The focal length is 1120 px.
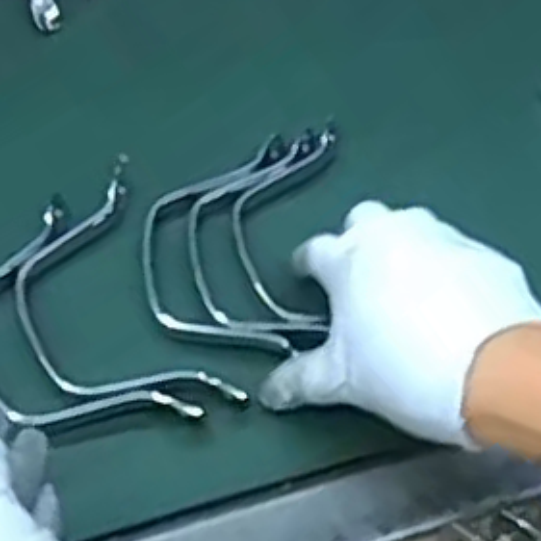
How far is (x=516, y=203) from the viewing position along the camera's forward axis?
1.878 feet

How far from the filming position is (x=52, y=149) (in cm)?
58.9

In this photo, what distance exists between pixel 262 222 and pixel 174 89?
0.370 ft

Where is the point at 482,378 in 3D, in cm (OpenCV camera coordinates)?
(7.6, 3.8, 40.8)

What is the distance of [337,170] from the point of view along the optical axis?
581 mm

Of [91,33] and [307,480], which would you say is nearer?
[307,480]

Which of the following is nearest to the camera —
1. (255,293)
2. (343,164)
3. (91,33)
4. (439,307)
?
(439,307)

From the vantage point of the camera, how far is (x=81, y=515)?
464 mm

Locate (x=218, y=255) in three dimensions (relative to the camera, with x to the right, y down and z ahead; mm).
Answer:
(-25, -8, 540)

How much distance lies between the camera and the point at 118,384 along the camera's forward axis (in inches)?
19.32

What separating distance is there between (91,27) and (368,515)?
33.2 centimetres

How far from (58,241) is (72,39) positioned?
0.154m

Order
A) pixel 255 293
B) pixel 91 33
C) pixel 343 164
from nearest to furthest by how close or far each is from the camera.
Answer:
pixel 255 293, pixel 343 164, pixel 91 33

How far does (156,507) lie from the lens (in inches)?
18.64

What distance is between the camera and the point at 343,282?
47.1cm

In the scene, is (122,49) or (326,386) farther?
(122,49)

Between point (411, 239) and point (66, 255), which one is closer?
point (411, 239)

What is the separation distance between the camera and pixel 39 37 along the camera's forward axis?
641mm

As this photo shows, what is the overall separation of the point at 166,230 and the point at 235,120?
3.23 inches

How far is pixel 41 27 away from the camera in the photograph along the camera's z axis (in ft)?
2.112

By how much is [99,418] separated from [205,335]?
61 mm

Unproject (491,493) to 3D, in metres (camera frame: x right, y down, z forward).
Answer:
(0.091, 0.091, 0.472)

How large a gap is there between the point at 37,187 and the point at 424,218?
8.01 inches
